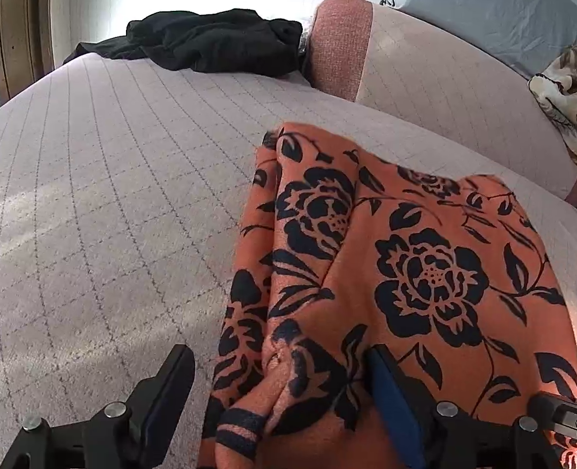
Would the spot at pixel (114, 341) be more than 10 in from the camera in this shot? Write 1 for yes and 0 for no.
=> 0
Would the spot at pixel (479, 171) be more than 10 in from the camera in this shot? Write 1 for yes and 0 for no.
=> 1
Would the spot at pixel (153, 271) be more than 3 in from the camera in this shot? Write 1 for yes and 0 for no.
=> 1
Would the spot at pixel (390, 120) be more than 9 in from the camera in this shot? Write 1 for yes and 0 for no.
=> 1
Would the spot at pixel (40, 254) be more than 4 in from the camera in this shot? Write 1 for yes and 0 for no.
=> 1
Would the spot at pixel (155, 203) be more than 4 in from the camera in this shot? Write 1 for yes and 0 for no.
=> 1
